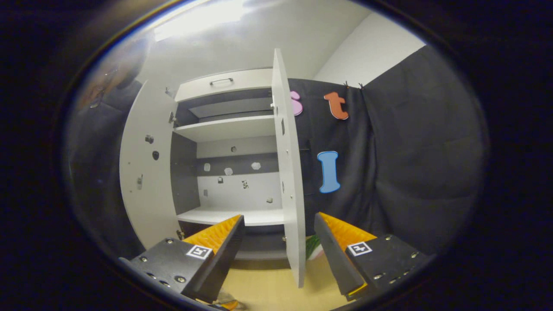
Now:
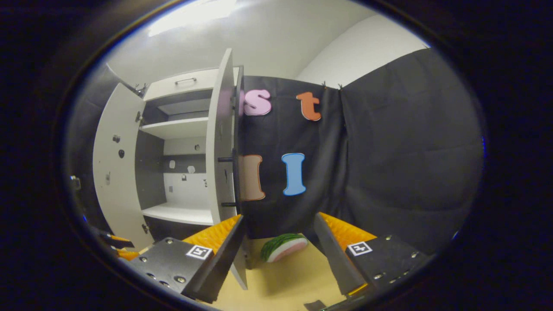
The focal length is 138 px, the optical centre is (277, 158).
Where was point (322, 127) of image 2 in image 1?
[351, 125]
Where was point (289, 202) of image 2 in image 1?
[325, 199]
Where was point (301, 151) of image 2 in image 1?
[334, 149]
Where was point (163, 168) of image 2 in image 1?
[196, 171]
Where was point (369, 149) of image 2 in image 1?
[395, 144]
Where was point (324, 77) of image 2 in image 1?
[344, 78]
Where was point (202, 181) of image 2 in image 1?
[240, 183]
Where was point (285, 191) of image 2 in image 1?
[321, 189]
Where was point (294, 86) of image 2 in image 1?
[320, 86]
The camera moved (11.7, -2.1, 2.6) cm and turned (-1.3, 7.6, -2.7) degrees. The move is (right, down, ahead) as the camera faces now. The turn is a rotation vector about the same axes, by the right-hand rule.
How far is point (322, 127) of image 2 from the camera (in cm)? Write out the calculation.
Same point in image 1: (351, 125)
Lens distortion: too large to triangulate
Estimated depth ~ 99.1 cm
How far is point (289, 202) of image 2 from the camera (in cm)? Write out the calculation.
Same point in image 1: (325, 199)
Lens distortion: too large to triangulate
Estimated depth ~ 88.8 cm
